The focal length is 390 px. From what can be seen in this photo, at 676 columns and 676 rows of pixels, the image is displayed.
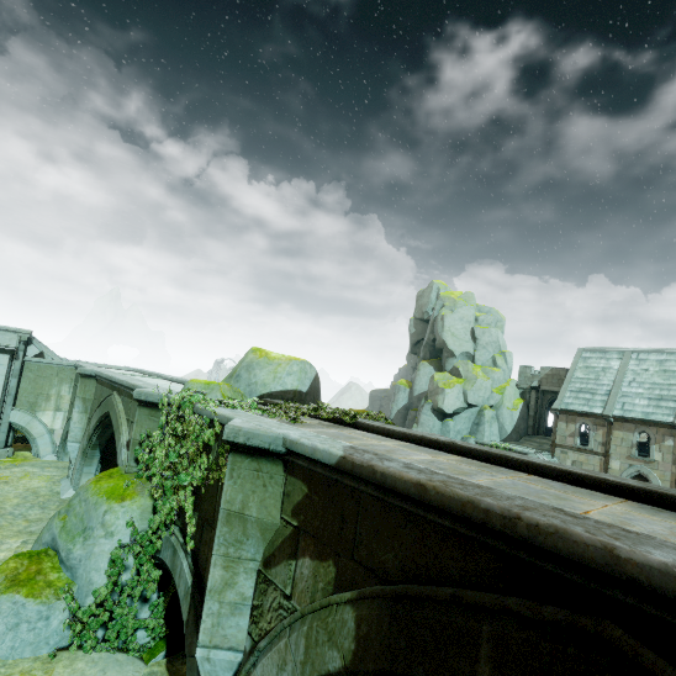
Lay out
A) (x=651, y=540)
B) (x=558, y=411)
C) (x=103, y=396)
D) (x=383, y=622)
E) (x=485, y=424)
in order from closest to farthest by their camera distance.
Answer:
(x=651, y=540)
(x=383, y=622)
(x=103, y=396)
(x=558, y=411)
(x=485, y=424)

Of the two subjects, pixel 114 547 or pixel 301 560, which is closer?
pixel 301 560

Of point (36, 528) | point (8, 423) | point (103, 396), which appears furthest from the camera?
point (8, 423)

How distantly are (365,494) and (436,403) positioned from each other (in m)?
34.6

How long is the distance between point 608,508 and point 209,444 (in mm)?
6328

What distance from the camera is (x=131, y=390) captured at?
1197 cm

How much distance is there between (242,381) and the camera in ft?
44.2

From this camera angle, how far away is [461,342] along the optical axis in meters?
41.7

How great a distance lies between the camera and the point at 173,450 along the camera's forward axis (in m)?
8.17

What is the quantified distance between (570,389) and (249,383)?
30421 millimetres

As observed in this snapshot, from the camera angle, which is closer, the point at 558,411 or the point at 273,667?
the point at 273,667

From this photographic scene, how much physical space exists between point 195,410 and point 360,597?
5.14 m

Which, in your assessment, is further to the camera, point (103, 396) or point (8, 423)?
point (8, 423)

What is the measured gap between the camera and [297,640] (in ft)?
14.3

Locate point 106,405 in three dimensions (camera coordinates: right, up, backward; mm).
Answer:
(-7887, -2358, -13757)

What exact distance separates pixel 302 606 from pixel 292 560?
0.52 metres

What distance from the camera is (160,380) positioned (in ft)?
64.4

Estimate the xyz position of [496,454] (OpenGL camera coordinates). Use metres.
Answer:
(2.72, -2.02, -6.57)

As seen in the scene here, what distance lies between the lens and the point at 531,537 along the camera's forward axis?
272 cm

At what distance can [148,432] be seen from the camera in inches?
365

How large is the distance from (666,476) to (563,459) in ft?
22.2

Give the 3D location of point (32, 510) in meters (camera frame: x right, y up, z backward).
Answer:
(-10.61, -6.05, -13.94)

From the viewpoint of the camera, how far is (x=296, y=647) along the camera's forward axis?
4.35 metres
